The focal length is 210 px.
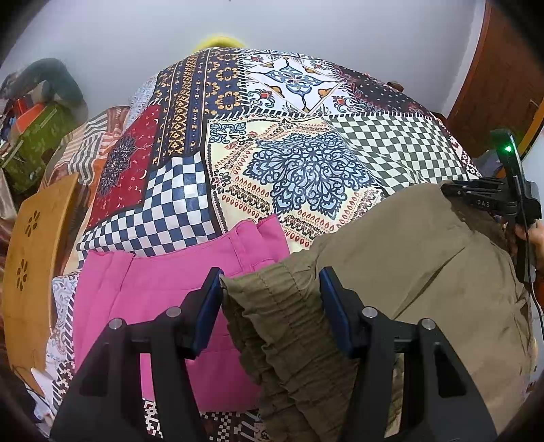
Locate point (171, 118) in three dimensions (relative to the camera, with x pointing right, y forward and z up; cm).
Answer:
(-15.5, 26.7, 15.5)

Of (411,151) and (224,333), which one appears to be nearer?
(224,333)

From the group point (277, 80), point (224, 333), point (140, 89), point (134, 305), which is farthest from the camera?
point (140, 89)

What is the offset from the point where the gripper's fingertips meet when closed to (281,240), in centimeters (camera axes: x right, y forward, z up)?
(0.8, 5.6, 1.6)

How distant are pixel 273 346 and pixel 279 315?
0.017 metres

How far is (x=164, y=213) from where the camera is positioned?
0.212 meters

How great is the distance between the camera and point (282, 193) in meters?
0.207

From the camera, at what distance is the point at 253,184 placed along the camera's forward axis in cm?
21.5

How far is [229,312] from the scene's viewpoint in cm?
11.0

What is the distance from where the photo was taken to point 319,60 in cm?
37.9

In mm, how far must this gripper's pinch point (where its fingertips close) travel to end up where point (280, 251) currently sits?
51

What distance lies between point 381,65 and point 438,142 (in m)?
1.313

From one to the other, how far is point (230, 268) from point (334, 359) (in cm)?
12.1

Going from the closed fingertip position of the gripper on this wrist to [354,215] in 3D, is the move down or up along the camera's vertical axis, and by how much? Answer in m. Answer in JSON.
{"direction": "up", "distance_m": 0.039}

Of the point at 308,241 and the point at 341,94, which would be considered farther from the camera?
the point at 341,94

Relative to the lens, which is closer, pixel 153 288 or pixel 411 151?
pixel 153 288

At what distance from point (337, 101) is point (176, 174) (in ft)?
0.966

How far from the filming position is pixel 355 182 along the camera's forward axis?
0.625 ft

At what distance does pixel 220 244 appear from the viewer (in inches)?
7.76

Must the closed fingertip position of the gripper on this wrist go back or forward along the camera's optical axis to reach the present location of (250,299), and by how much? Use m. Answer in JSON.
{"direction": "back", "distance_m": 0.025}

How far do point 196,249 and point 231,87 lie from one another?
0.862 feet

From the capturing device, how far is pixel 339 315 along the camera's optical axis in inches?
3.00

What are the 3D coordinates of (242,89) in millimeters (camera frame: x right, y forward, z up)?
(-49, 291, 211)

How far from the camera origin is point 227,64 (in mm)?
308

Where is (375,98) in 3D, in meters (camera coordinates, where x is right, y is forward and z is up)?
(0.202, 0.326, 0.238)

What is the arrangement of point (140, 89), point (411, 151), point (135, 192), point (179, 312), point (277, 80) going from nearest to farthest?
1. point (179, 312)
2. point (135, 192)
3. point (411, 151)
4. point (277, 80)
5. point (140, 89)

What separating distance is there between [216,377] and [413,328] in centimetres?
13.9
